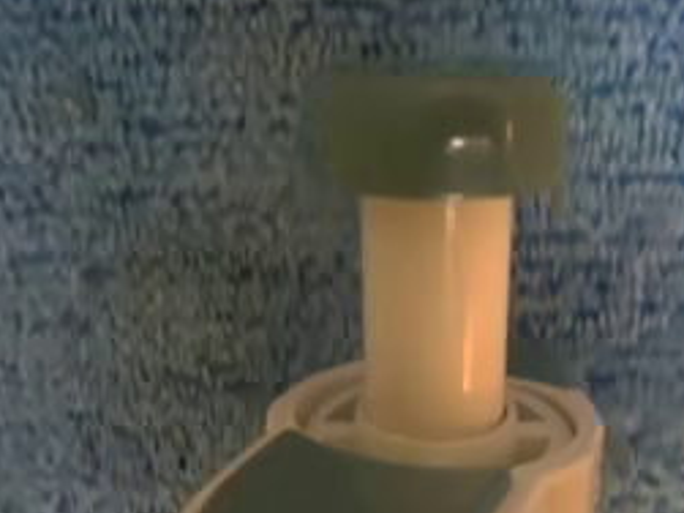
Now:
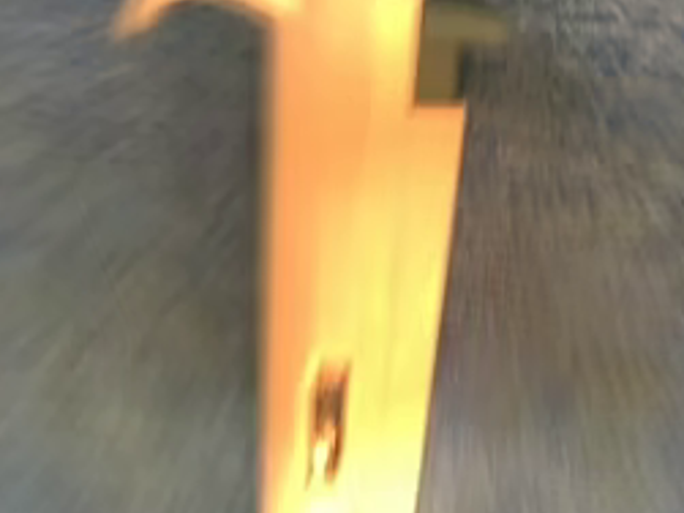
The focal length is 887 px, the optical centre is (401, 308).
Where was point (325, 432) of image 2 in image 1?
out of view
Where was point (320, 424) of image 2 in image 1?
out of view
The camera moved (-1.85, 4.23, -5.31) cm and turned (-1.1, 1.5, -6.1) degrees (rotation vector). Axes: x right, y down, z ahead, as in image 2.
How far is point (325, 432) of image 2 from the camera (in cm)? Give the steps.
Same point in image 1: out of view, so can't triangulate
Estimated depth ≈ 16.6 cm
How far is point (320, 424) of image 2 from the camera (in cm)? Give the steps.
Same point in image 1: out of view, so can't triangulate
Estimated depth ≈ 16.6 cm
